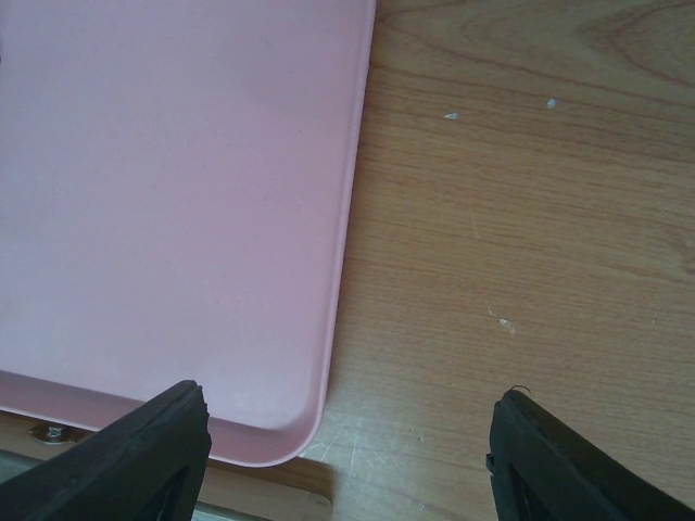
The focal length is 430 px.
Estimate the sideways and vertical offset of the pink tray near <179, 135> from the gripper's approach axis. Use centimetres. left 7.4 cm / up 4.2 cm
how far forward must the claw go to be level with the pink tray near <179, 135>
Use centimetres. about 11.0 cm
